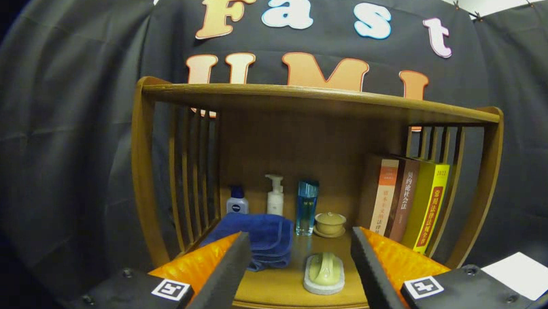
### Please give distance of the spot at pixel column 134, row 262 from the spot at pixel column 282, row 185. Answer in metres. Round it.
I'd say 0.96m.

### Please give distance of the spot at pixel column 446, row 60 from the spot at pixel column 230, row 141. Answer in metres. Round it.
I'd say 1.07m.

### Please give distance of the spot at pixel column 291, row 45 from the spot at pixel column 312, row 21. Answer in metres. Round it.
I'd say 0.17m.

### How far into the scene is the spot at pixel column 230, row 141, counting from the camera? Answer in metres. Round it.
About 0.63m.

